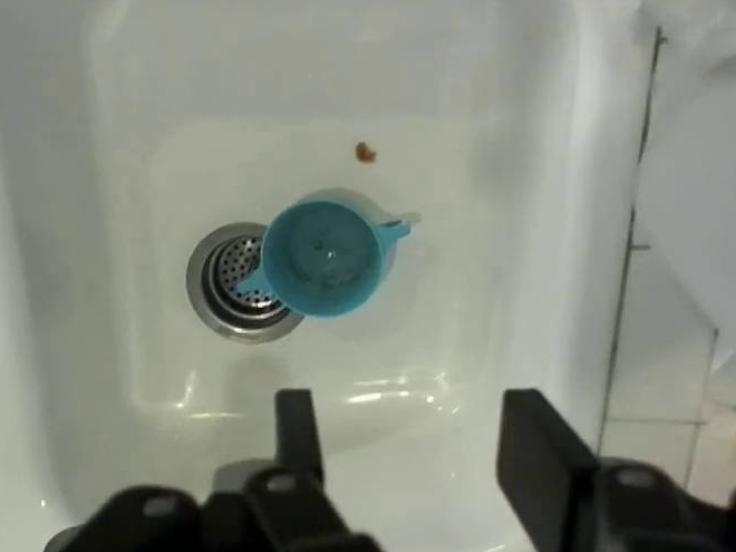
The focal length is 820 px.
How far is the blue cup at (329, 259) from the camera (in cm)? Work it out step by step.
Actual size ≈ 10.1 cm
Edge pixels: (267, 227), (380, 285)
Size in the image = √((380 − 267)² + (285 − 227)²) = 127 px
Depth = focal length × actual size / size in the image = 820 × 10.1 / 127 = 65.2 cm
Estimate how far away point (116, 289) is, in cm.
72.9
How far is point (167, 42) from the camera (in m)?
0.641
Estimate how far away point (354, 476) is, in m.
0.683
